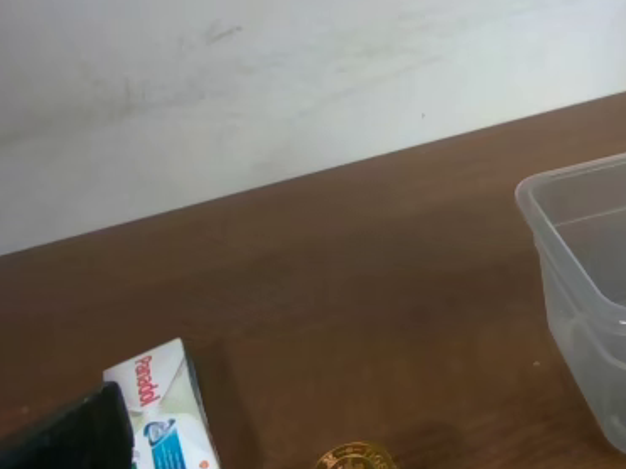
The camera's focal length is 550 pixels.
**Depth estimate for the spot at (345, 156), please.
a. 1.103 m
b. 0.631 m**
b.

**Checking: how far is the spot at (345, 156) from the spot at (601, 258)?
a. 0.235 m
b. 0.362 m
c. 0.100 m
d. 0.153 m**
b.

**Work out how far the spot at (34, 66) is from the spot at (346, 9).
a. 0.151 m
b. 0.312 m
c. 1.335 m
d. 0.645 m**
b.

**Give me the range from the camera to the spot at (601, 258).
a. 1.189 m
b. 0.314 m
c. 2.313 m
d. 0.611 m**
b.

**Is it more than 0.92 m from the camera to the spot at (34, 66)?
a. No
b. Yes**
a.

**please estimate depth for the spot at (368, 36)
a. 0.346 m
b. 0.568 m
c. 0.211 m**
b.

